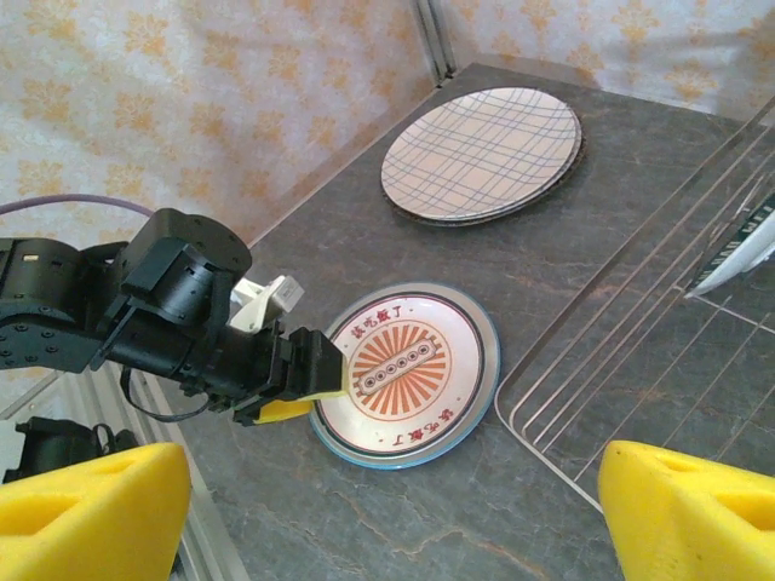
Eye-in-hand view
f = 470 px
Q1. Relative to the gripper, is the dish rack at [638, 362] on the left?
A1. No.

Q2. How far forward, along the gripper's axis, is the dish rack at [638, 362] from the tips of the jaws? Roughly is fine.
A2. Around 273 millimetres forward.

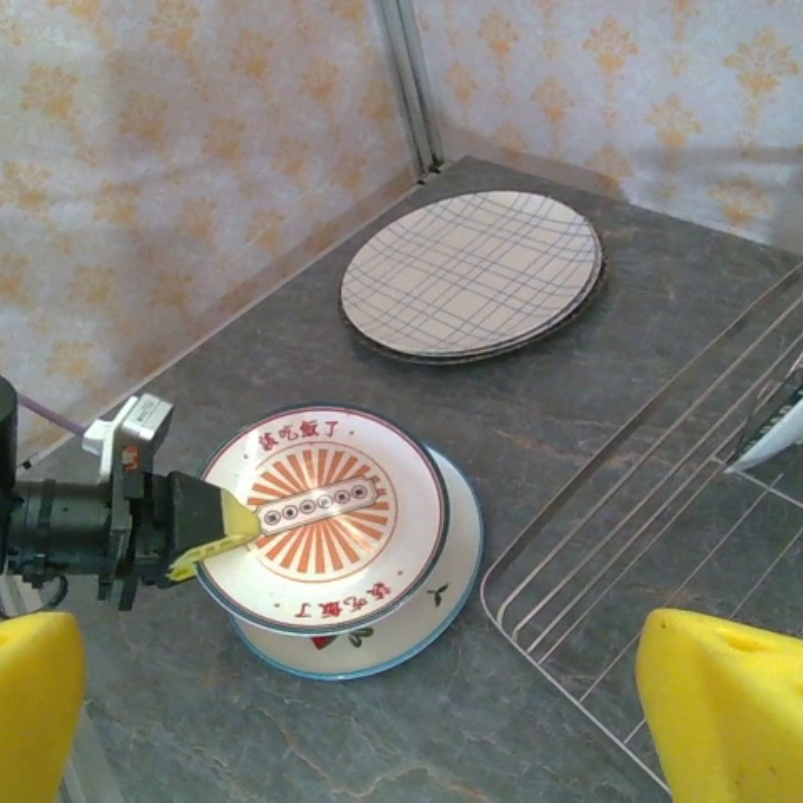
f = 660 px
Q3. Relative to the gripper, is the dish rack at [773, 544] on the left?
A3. No.

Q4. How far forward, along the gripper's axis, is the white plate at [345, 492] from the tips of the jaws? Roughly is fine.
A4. Around 315 millimetres forward.

